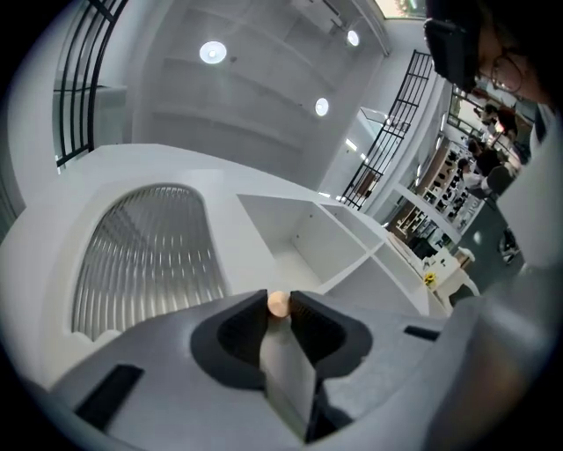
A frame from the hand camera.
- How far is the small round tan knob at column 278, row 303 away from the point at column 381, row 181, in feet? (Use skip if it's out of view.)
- 15.4 feet
